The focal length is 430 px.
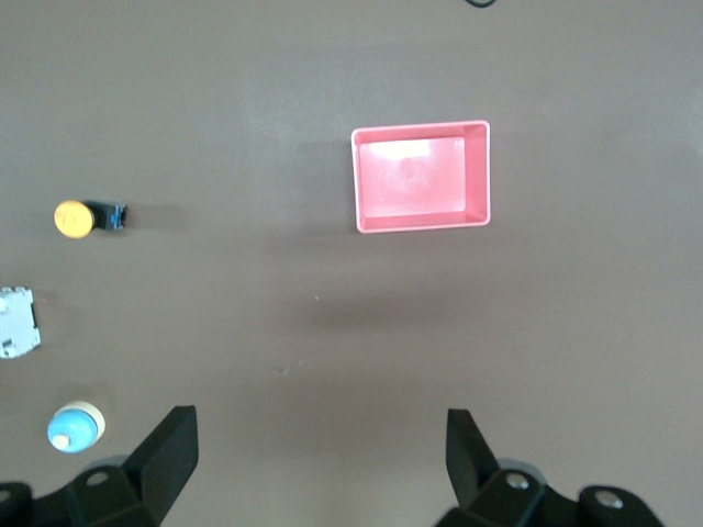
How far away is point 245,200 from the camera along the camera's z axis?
0.523m

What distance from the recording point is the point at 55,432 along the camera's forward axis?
21.63 inches

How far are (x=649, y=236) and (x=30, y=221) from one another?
30.75 inches

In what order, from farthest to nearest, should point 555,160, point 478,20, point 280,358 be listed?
point 280,358 → point 555,160 → point 478,20

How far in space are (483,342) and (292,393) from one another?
0.869 ft

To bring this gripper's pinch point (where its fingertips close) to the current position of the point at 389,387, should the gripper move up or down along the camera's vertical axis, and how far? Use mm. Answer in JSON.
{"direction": "down", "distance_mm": 105}

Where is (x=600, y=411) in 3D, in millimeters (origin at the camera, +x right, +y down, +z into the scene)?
(340, 202, 582)

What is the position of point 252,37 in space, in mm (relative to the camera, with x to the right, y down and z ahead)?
(-118, -262, 486)

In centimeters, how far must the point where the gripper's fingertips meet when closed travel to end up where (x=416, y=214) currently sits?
39.2

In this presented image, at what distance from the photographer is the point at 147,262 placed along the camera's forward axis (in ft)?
1.764

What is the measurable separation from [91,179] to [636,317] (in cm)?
71.7

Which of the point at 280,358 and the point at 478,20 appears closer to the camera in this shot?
the point at 478,20

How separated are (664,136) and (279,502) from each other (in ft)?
2.300

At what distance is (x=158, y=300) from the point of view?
0.547 metres

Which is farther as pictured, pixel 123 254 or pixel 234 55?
pixel 123 254

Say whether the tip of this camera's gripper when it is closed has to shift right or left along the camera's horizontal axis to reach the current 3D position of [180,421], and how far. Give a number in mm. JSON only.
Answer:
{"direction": "left", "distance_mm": 45}

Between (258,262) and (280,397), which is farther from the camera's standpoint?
(280,397)

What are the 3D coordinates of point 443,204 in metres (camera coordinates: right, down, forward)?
(0.109, -0.074, 0.524)

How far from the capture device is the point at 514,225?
53.2 cm

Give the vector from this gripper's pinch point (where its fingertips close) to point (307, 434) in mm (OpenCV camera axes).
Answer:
(-55, 174, 423)

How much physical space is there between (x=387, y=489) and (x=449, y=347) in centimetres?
23.0

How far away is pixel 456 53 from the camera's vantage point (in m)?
0.491

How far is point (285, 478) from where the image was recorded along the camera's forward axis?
601 millimetres

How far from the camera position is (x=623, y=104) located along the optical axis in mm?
503

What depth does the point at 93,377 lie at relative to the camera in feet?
1.864

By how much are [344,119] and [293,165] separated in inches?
3.21

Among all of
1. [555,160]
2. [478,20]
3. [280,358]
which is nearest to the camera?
[478,20]
